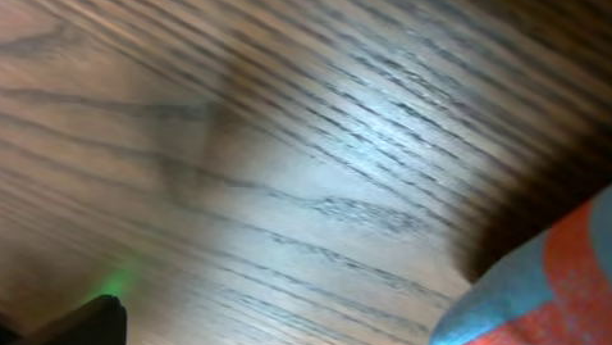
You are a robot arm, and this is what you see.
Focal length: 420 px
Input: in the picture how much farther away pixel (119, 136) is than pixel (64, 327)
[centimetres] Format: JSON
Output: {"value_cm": 2.6}
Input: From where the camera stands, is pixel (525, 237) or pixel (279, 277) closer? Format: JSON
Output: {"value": "pixel (525, 237)"}
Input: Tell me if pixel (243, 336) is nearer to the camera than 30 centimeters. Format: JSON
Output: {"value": true}
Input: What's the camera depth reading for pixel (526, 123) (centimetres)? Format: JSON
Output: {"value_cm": 6.7}
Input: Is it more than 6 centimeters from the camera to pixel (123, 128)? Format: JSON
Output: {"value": true}
